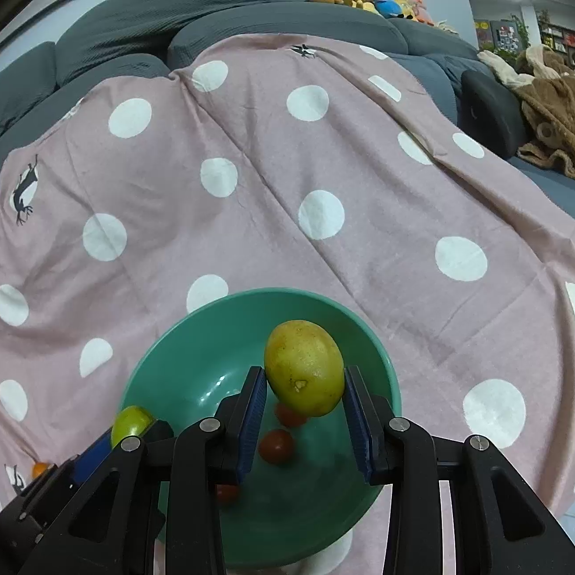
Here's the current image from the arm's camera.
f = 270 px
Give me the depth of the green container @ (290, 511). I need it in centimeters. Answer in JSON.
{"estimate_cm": 16.0}
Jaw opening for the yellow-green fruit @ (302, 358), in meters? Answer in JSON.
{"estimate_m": 0.032}
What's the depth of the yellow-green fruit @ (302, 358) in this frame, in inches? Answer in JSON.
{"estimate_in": 4.1}
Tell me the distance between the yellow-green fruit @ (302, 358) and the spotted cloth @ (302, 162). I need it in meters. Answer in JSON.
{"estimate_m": 0.334}
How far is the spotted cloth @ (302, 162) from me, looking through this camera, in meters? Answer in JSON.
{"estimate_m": 0.354}
